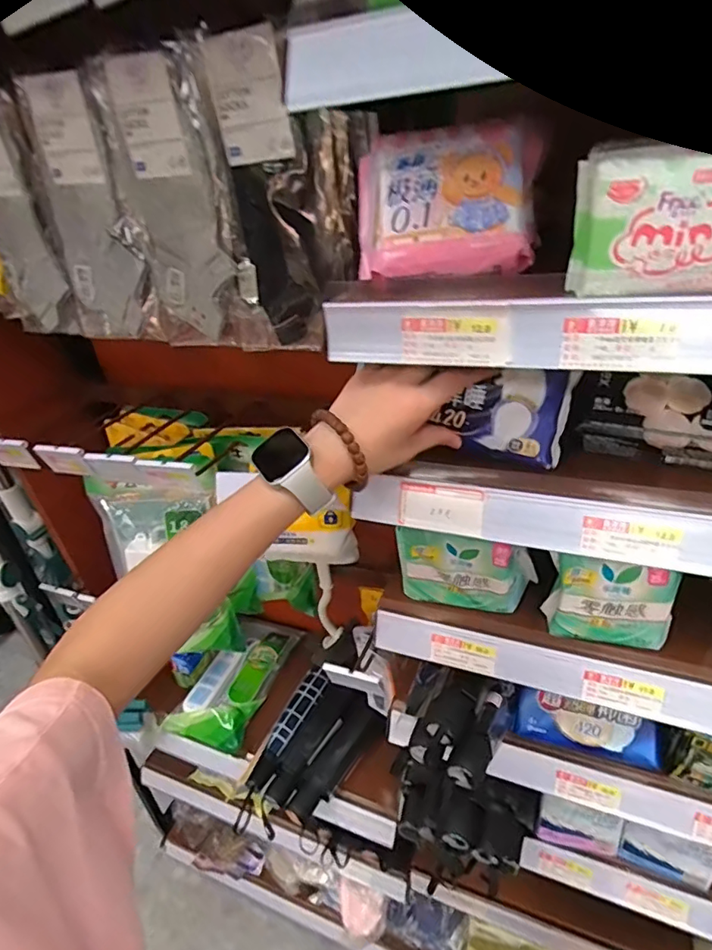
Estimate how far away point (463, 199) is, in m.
0.351
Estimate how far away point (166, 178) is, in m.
0.501
